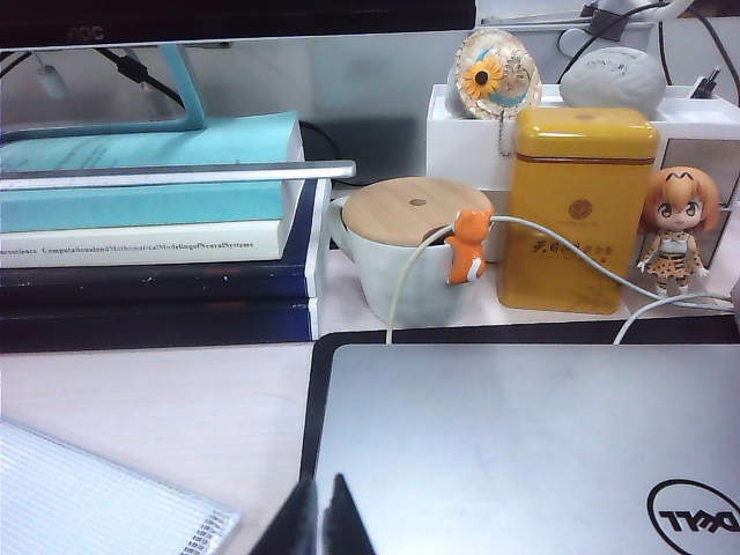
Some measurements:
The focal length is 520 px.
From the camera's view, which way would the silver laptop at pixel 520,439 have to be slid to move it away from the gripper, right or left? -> Right.
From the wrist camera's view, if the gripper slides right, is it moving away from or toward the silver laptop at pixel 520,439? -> Toward.
